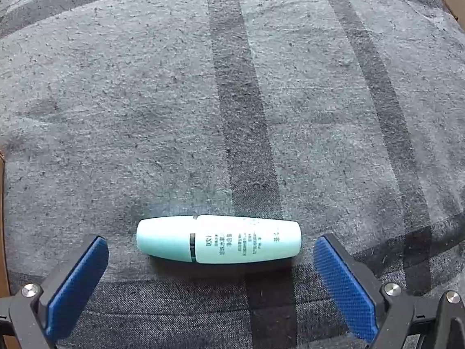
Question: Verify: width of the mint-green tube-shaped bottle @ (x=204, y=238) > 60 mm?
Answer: no

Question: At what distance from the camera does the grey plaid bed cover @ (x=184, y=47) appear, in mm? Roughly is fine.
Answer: about 174 mm

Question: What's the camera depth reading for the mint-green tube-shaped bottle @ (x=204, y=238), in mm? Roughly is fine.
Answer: about 123 mm

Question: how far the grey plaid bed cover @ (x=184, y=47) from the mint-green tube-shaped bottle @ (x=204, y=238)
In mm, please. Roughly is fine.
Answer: about 136 mm

